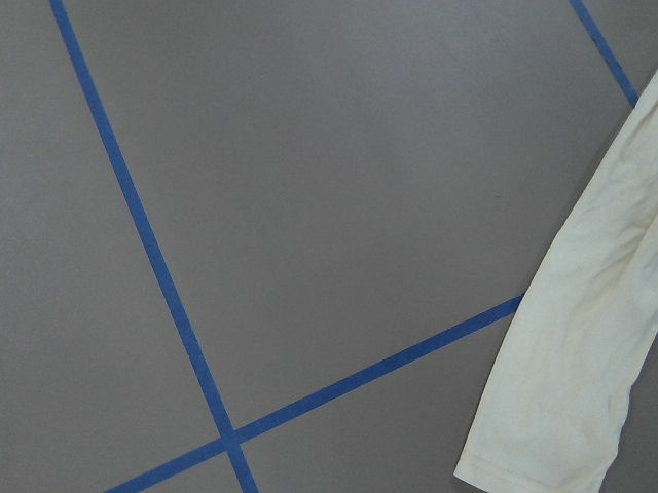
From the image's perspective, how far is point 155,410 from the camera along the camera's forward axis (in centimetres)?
33.6

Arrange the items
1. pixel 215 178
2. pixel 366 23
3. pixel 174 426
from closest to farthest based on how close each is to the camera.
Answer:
pixel 174 426 → pixel 215 178 → pixel 366 23

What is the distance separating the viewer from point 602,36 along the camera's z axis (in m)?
0.40

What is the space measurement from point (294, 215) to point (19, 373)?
0.23m

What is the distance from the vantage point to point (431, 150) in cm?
37.5

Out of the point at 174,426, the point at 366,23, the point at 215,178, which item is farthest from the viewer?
the point at 366,23

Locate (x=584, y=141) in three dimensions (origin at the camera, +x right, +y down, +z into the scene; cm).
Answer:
(20.4, -8.7, 38.1)

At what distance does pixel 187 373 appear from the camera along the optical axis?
34.0cm

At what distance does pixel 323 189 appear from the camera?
1.204ft

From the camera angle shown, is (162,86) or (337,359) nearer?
(337,359)

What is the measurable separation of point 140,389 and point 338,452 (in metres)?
0.15

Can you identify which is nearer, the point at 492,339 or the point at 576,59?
the point at 492,339

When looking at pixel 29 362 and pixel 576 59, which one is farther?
pixel 576 59

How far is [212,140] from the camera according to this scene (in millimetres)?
371

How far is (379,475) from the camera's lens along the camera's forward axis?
1.094 feet

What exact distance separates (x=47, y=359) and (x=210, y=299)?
12.1cm

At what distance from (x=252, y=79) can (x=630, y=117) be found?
11.99 inches

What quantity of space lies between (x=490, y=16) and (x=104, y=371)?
0.41 m

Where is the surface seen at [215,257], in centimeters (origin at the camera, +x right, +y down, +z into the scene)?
(-8.5, 0.6, 35.5)

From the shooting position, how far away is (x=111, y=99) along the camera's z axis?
0.37m

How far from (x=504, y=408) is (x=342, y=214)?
7.16 inches

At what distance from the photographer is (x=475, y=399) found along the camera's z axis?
34.4 centimetres

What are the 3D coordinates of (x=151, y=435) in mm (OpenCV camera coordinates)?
(-124, 130, 333)
